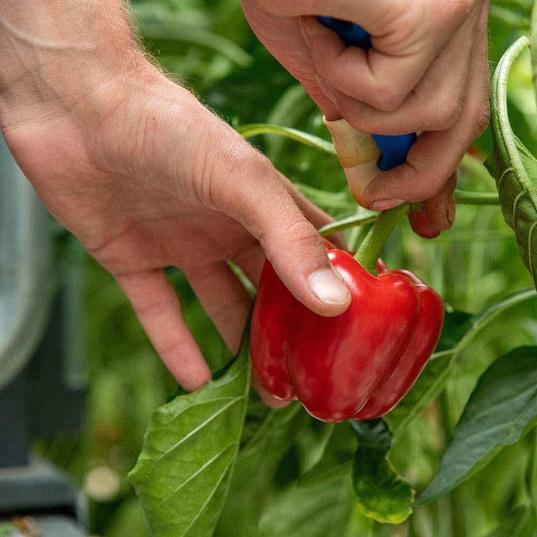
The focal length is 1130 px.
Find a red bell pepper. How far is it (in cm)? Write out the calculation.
Pixel: (346, 342)
Opposite edges: (253, 360), (441, 323)
Size in pixels = √((441 - 253)² + (360 - 323)²) = 192 px
Physical size ≈ 8.2 cm
Distance from the camera = focal length · physical size / size in pixels = 1130 · 8.2 / 192 = 48.3 cm
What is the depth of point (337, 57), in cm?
42.5
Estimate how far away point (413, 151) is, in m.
0.459
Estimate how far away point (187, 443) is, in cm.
49.6
